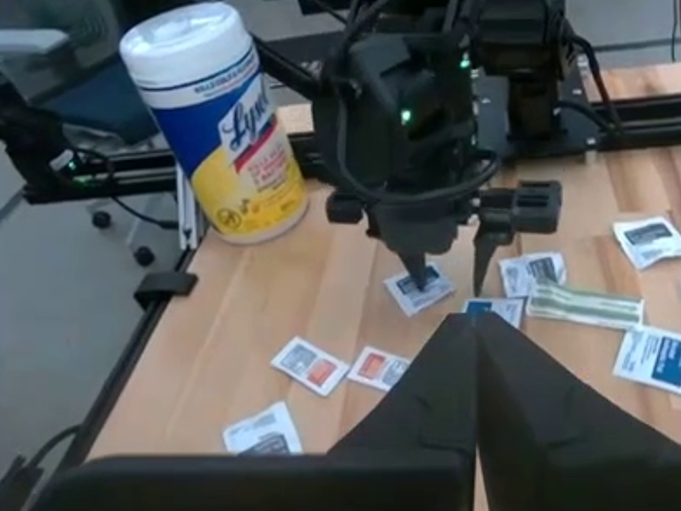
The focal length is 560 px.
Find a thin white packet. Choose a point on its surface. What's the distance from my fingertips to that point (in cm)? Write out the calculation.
Where the fingertips would meet: pixel (473, 335), depth ~ 10.9 cm
Thin white packet: pixel (650, 238), depth ~ 48.9 cm
Forward = object depth - fingertip depth = 48.9 - 10.9 = 38.0 cm
Right of the fingertips ~ 19.1 cm
Down from the fingertips ~ -1.9 cm
Straight-line distance = sqrt(forward**2 + right**2 + down**2) = sqrt(38.0**2 + 19.1**2 + (-1.9)**2) = 42.6 cm
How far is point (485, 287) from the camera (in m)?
0.481
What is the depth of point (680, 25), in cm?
112.2
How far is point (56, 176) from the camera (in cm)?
69.6
